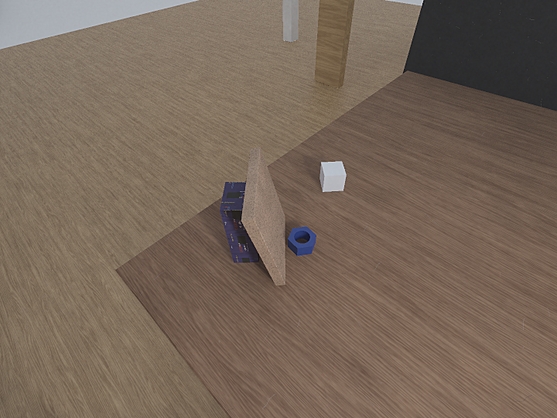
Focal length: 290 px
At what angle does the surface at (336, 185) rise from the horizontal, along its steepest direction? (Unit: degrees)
90°

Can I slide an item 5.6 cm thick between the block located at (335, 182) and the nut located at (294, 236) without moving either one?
yep

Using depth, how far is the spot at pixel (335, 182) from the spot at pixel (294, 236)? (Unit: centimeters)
14.0 cm

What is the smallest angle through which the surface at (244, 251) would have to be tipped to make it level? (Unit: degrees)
90°

